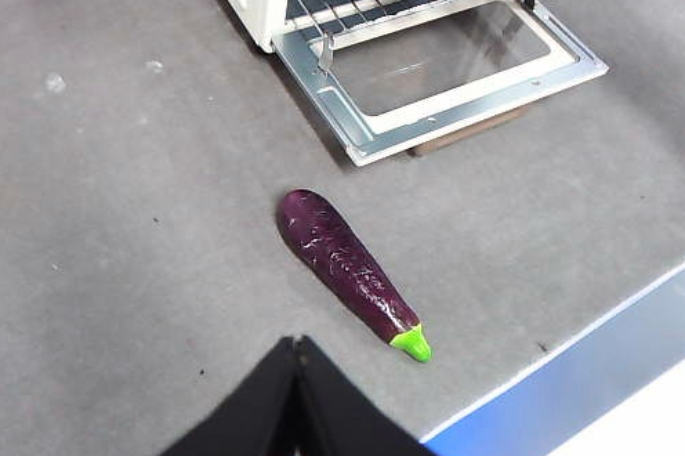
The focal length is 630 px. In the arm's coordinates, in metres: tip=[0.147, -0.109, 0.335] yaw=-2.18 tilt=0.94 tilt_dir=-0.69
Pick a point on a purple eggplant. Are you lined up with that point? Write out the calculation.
Purple eggplant: pixel (316, 232)
Going straight down, the gripper lands: below the picture
Offset right in the picture ≈ 0.049 m
Offset up in the picture ≈ 0.221 m
Picture right, in the arm's axes = (cos(yaw), sin(yaw)) = (cos(-2.18), sin(-2.18)) = (-0.572, -0.820)
Picture up, in the arm's axes = (-sin(yaw), cos(yaw)) = (0.820, -0.572)
Move = offset right × picture right + offset up × picture up = 0.049 × (-0.572, -0.820) + 0.221 × (0.820, -0.572) = (0.153, -0.167) m
Goal = tip + move = (0.147, -0.109) + (0.153, -0.167) = (0.300, -0.276) m
Length of the move = √(0.153² + (-0.167)²) = 0.226 m
Lined up (within 0.02 m)? 0.226 ≥ 0.02, so no
